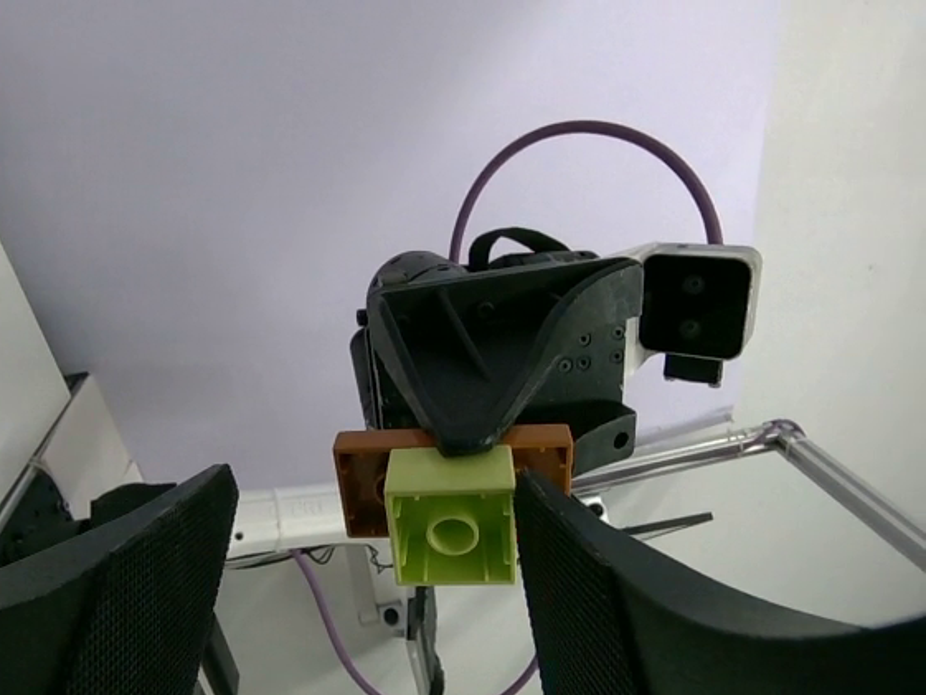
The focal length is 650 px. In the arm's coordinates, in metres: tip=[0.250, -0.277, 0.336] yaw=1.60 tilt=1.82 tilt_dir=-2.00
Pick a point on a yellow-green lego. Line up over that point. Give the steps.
Yellow-green lego: at (448, 520)
Going straight down, the gripper lands: left of the picture
Error right in the picture ≈ 0.014 m
Error up in the picture ≈ 0.019 m
Picture right, in the arm's axes = (cos(yaw), sin(yaw)) = (cos(1.60), sin(1.60)) = (-0.029, 1.000)
Picture up, in the arm's axes = (-sin(yaw), cos(yaw)) = (-1.000, -0.029)
Move = error right × picture right + error up × picture up = 0.014 × (-0.029, 1.000) + 0.019 × (-1.000, -0.029) = (-0.019, 0.013) m
Target = tip + move = (0.250, -0.277) + (-0.019, 0.013) = (0.231, -0.264) m
Distance to move = √((-0.019)² + 0.013²) = 0.023 m
Lined up before the move (within 0.02 m)? 0.023 ≥ 0.02, so no
